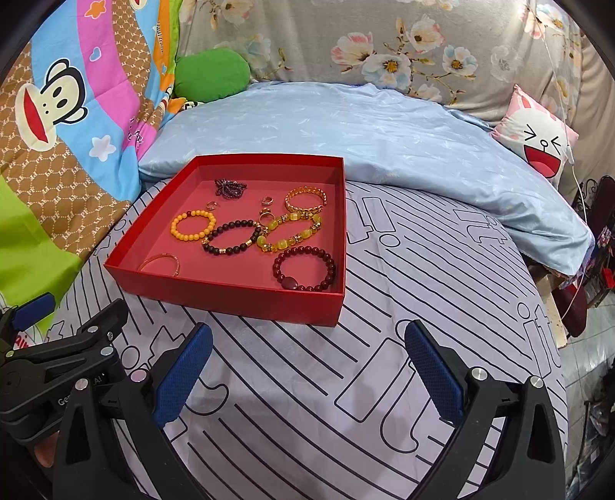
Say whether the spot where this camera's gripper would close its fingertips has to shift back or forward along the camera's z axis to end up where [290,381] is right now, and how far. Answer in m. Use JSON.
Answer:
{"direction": "forward", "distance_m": 0.040}

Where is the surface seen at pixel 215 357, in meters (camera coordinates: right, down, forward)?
(-0.080, 0.084, 0.179)

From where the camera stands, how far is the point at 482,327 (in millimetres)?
195

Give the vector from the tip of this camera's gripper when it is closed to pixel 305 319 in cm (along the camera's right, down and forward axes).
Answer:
(-0.4, 1.4, 6.5)

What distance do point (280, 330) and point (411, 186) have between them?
30.7 centimetres

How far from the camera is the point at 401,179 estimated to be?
349 mm

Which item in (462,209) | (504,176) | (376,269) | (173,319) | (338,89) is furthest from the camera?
(338,89)

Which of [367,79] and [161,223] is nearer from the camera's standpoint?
[161,223]

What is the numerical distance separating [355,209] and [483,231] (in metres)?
0.215

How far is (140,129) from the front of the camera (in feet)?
1.335

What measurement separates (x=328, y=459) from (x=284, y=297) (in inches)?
5.10

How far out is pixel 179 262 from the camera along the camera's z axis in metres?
0.247

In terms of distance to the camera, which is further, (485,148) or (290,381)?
(485,148)

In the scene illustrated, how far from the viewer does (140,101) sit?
38.8 centimetres

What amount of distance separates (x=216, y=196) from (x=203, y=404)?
0.288m

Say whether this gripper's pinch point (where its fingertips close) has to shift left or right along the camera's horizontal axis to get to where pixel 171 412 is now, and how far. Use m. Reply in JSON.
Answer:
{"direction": "left", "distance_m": 0.046}

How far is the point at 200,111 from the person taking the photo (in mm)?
610

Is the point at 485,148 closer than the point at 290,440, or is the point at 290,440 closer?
the point at 290,440

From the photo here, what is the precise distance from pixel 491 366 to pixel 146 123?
77.6 centimetres

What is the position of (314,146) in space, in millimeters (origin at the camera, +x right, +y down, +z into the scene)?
(10, -195, 382)

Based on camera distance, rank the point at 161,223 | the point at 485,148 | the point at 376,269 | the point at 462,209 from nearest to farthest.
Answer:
the point at 376,269 < the point at 161,223 < the point at 462,209 < the point at 485,148

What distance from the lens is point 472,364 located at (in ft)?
0.555

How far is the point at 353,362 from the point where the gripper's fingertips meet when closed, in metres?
0.079

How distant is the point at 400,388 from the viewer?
0.164m

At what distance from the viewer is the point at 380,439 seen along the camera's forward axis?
136 mm

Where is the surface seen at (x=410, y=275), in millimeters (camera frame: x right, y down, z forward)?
(110, 18, 242)

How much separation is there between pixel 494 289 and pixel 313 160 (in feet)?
1.003
